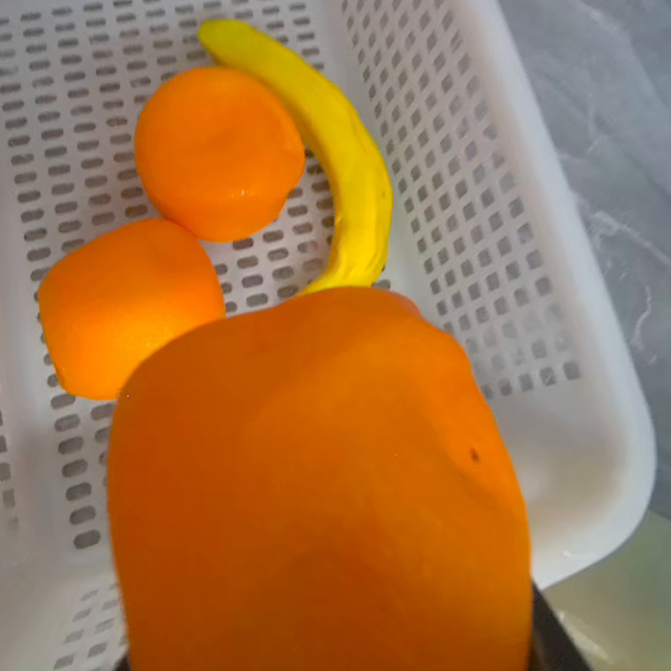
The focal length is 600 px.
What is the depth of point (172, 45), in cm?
32.9
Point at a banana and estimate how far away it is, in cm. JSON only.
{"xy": [330, 124], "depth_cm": 29.7}
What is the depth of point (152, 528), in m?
0.064
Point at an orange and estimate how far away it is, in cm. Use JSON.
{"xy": [218, 146], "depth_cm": 26.0}
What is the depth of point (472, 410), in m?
0.078
